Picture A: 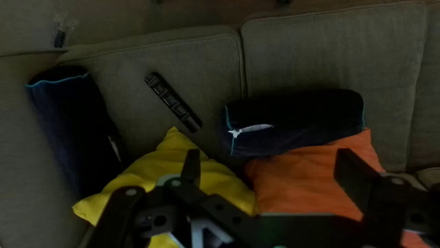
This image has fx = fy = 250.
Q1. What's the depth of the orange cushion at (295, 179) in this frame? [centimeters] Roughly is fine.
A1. 68 cm.

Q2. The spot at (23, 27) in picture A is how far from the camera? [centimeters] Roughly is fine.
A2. 110 cm.

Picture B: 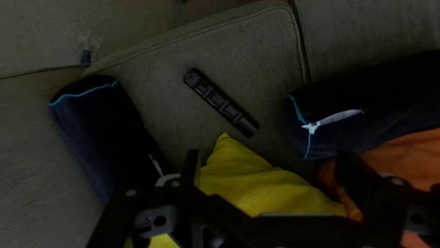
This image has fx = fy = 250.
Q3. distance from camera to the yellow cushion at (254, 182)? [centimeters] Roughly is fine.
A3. 53 cm.

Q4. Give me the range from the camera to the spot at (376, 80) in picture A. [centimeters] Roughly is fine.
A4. 80 cm.

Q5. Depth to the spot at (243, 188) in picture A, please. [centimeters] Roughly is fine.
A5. 76 cm.

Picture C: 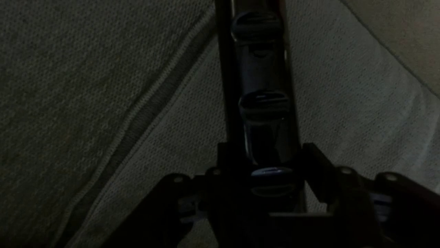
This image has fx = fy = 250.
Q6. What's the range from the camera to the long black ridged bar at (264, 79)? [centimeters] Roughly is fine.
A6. 15 cm.

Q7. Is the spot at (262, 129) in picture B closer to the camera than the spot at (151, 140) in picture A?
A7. Yes.

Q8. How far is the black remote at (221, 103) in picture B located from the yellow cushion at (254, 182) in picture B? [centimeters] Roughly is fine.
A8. 20 cm.

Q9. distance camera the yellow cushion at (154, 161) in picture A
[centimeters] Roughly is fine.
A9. 70 cm.

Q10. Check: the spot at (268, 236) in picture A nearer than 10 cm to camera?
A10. Yes.

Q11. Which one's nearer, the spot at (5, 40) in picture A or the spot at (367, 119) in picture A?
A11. The spot at (367, 119) in picture A.

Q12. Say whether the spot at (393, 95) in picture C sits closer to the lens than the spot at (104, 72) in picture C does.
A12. No.

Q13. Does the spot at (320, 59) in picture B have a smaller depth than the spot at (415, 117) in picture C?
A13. No.

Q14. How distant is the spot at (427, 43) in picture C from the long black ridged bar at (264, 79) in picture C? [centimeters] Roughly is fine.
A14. 85 cm.

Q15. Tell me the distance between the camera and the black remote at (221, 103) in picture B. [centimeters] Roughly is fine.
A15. 61 cm.

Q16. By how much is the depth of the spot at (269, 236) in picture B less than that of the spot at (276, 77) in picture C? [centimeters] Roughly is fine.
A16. 7 cm.

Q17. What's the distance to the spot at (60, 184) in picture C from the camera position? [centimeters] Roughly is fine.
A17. 23 cm.

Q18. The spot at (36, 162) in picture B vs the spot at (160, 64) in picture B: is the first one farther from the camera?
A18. No.

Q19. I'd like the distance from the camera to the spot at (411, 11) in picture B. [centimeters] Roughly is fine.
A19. 57 cm.

